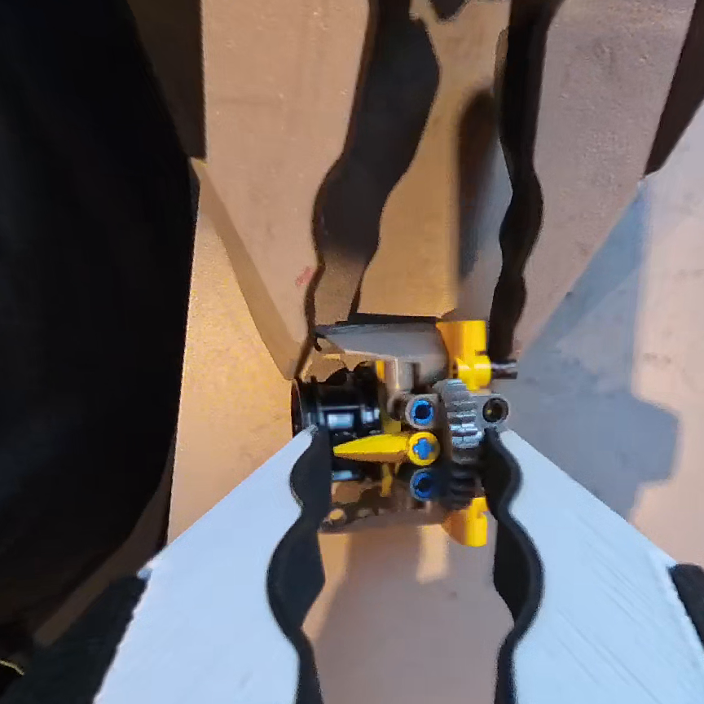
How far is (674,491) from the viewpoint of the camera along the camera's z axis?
17.6 centimetres

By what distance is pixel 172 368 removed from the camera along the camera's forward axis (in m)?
0.28

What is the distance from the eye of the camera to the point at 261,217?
13.6 centimetres

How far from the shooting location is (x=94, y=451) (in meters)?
0.25

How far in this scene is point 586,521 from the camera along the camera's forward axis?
0.10 m

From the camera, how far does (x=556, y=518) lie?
0.10 metres

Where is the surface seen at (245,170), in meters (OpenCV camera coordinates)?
(-0.018, -0.030, 0.130)

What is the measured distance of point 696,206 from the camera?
0.570 feet

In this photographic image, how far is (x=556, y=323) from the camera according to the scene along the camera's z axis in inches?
7.21

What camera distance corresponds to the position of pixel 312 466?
12.0cm

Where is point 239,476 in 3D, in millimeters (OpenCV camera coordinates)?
(-36, 41, 209)
